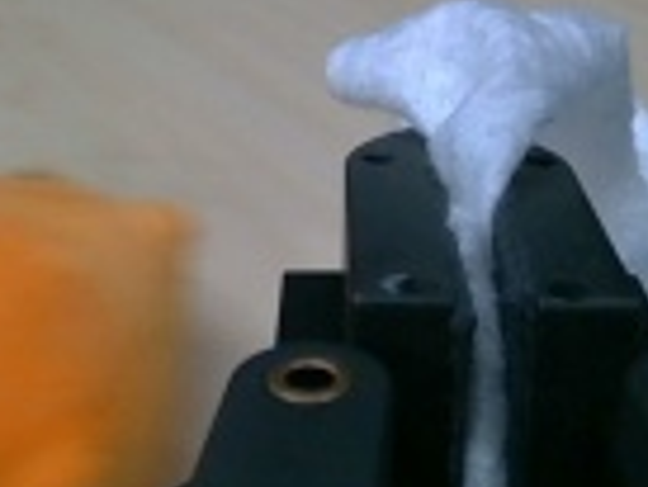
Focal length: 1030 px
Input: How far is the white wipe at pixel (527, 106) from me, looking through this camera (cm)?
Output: About 10.1 centimetres.
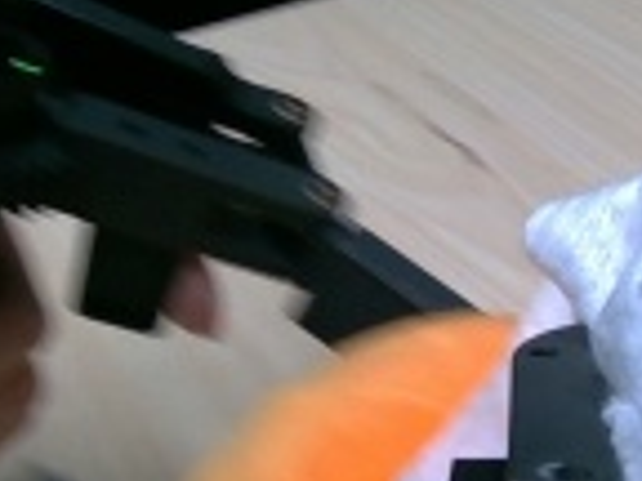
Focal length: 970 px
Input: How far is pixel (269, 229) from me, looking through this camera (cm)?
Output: About 18.2 centimetres.
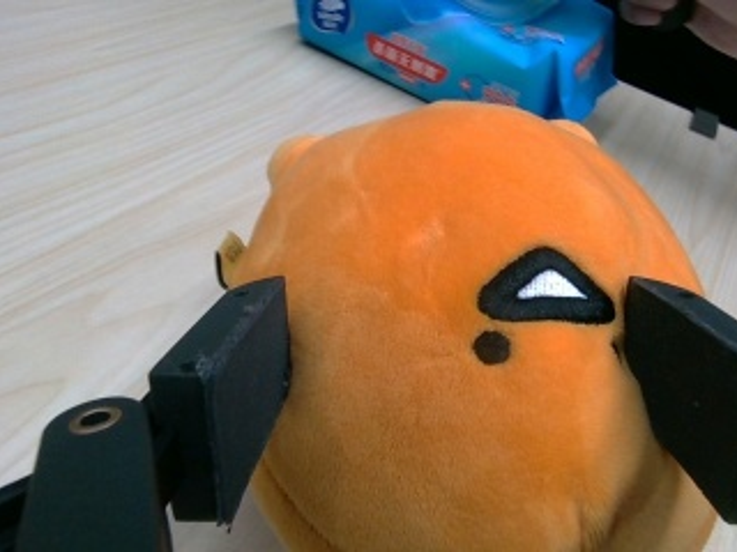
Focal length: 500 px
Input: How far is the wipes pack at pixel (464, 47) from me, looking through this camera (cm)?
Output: About 29.2 centimetres.
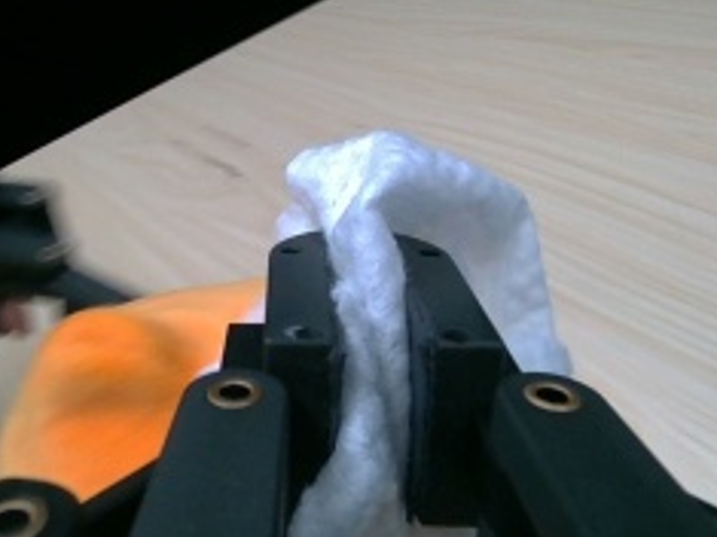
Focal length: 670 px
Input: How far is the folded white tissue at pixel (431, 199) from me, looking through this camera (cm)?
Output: About 11.4 centimetres.
